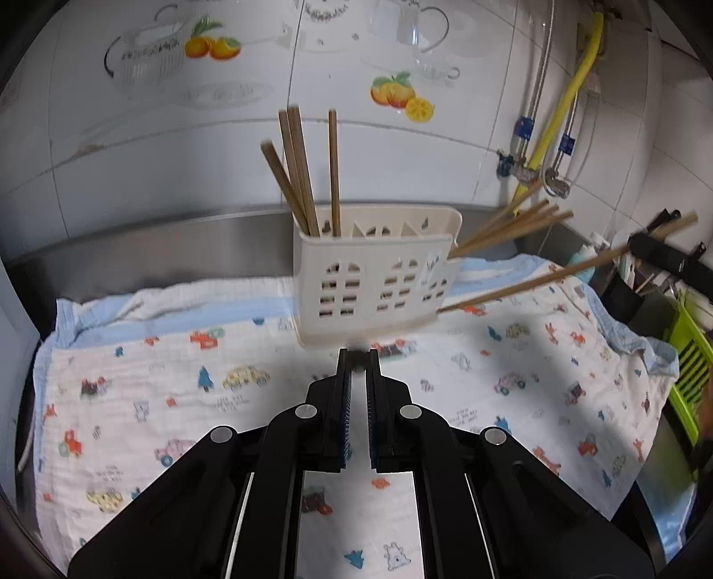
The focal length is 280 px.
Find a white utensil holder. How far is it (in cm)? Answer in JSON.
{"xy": [382, 278], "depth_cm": 26.5}
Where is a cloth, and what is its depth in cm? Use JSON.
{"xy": [147, 370], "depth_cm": 22.9}
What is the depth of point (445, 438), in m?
0.065
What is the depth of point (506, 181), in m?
0.453
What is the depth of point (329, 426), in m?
0.076
